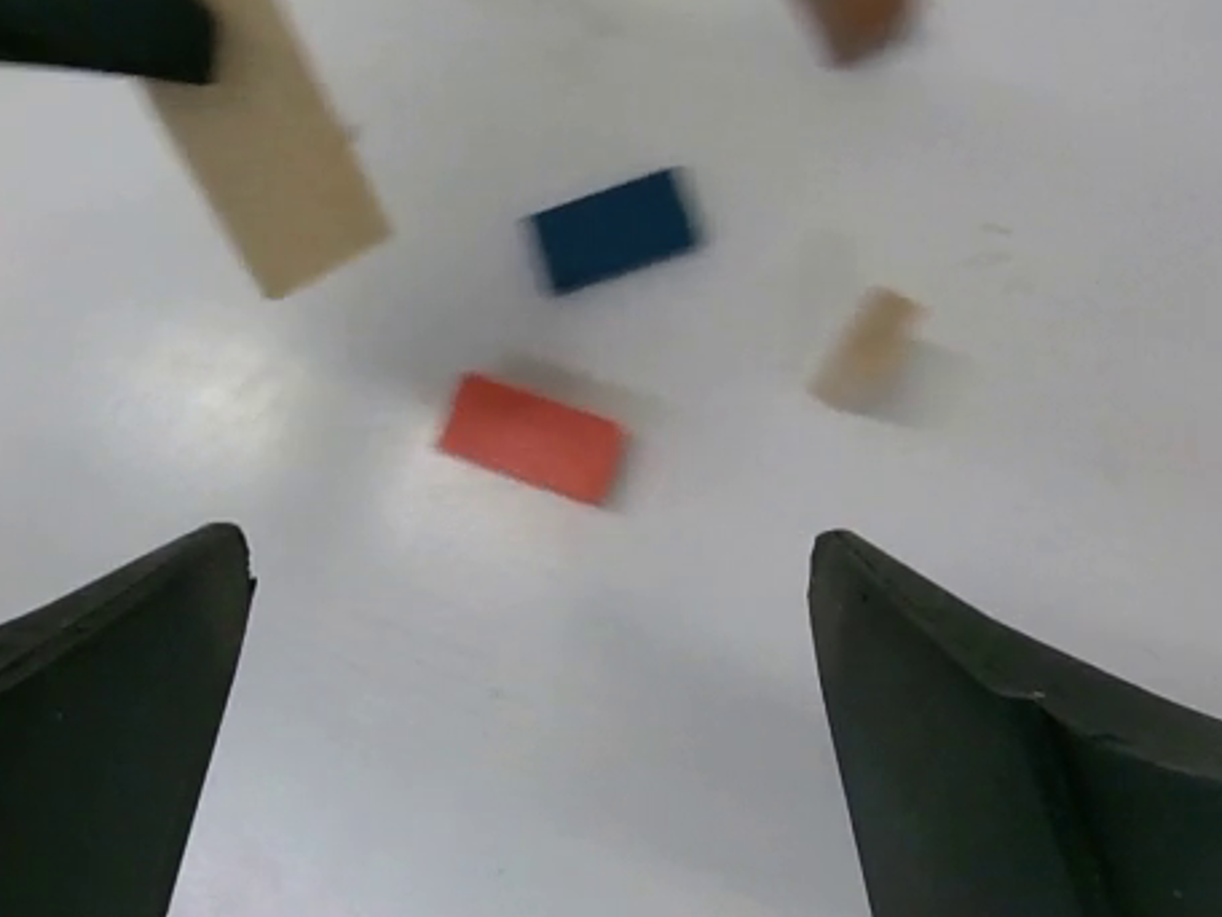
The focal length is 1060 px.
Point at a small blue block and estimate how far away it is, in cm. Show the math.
Position in the image: (615, 231)
Opposite edges: (542, 256), (687, 208)
Size in the image = sqrt((687 - 542)**2 + (256 - 208)**2) = 153 px
True size ~ 5.6 cm
Distance from the camera = focal length * true size / size in the image = 1060 * 5.6 / 153 = 38.8 cm
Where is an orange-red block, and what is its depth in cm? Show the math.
Position in the image: (515, 433)
Opposite edges: (450, 410), (617, 468)
Size in the image = sqrt((617 - 450)**2 + (468 - 410)**2) = 177 px
True size ~ 6.1 cm
Distance from the camera = focal length * true size / size in the image = 1060 * 6.1 / 177 = 36.5 cm
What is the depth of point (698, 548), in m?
0.381
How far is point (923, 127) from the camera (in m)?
0.393
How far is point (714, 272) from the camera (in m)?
0.394
